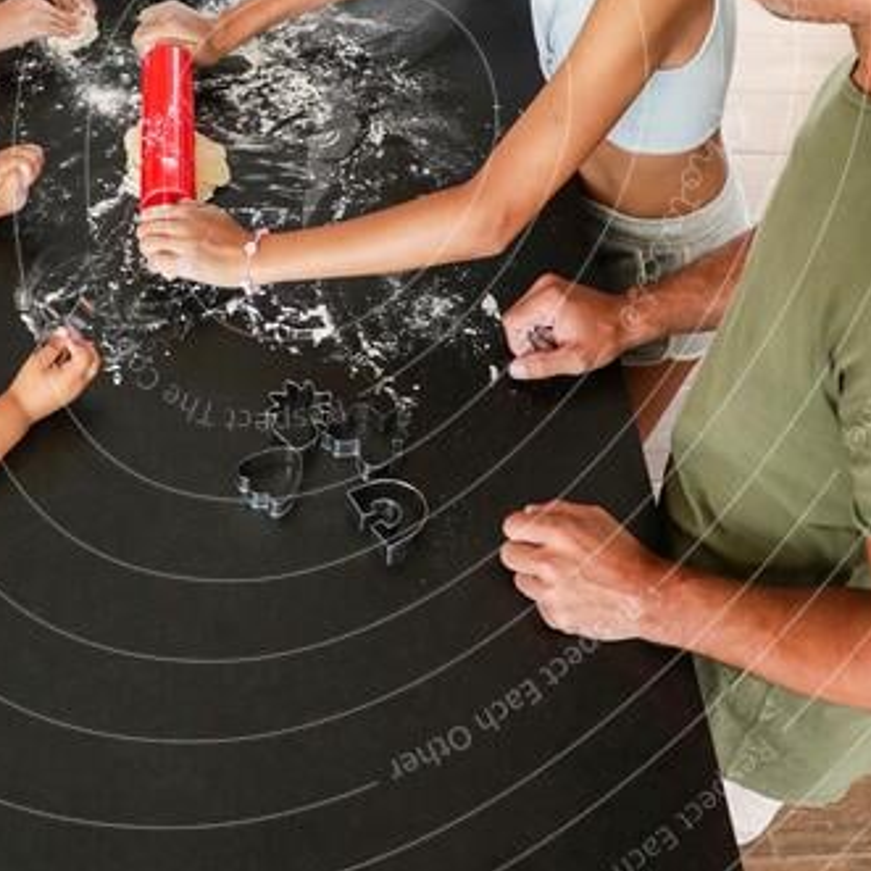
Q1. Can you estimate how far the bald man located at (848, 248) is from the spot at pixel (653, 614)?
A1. Roughly 40 cm in a straight line.

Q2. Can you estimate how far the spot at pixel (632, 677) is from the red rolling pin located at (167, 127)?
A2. Roughly 79 cm in a straight line.

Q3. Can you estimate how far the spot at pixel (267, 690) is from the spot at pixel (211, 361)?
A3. Roughly 39 cm in a straight line.

